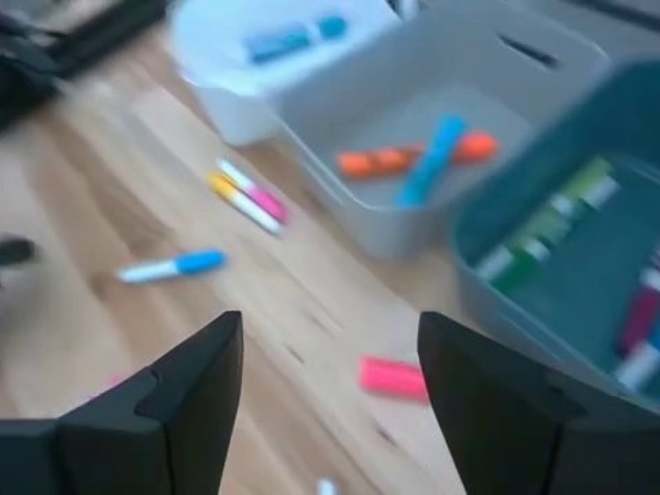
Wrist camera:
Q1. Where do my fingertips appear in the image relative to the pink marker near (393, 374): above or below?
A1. above

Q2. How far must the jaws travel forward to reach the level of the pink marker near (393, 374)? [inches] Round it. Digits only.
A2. 5

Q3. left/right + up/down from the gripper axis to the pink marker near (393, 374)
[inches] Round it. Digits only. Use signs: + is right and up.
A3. [2, -4]

